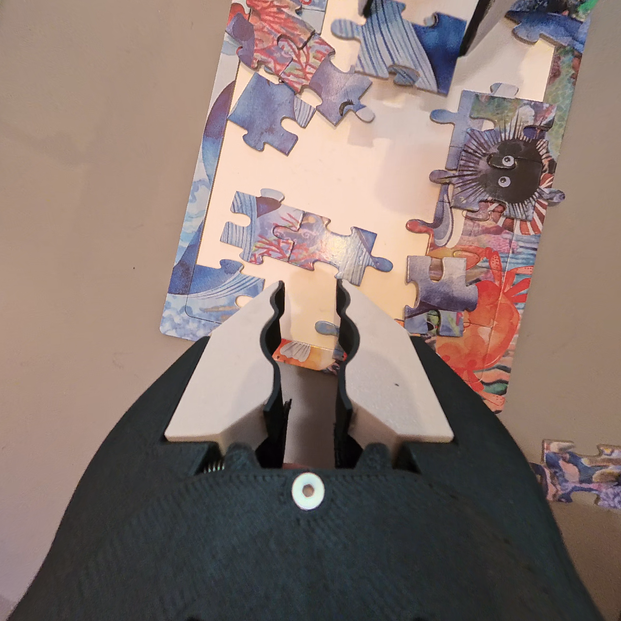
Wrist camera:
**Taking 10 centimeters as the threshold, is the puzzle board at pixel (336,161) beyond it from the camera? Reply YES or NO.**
YES

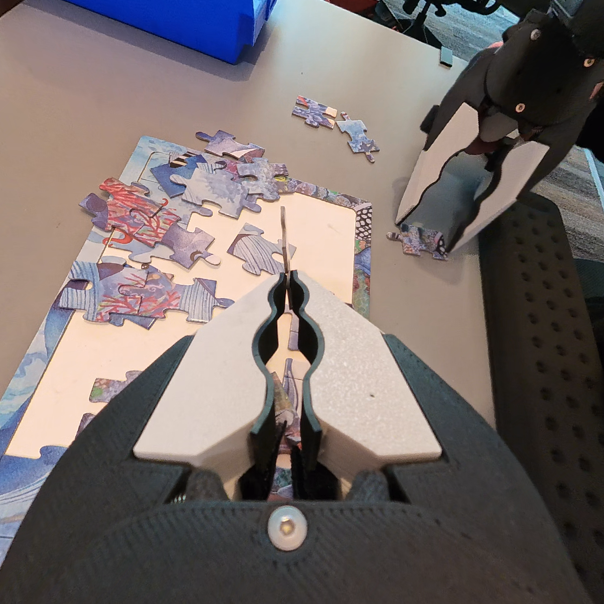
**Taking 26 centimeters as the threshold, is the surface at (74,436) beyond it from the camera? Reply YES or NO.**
NO

